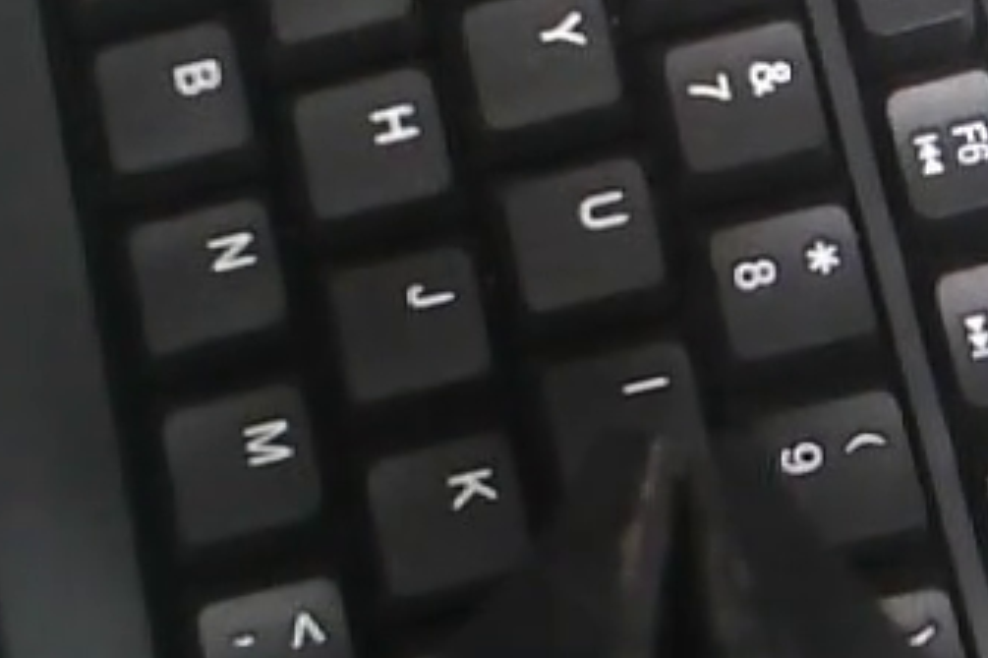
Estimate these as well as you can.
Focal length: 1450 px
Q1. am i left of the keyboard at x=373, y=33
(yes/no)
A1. no

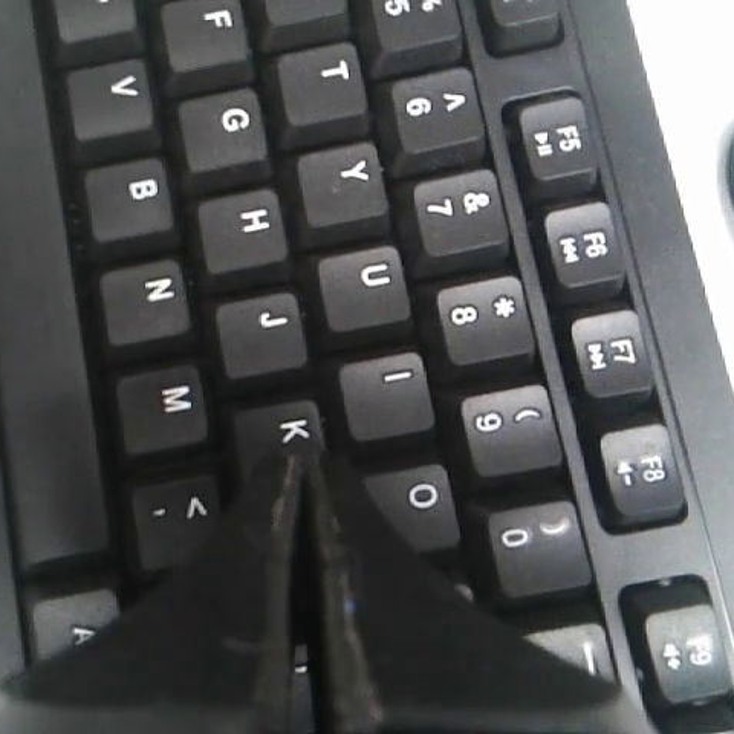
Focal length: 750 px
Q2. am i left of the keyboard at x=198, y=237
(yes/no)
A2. no

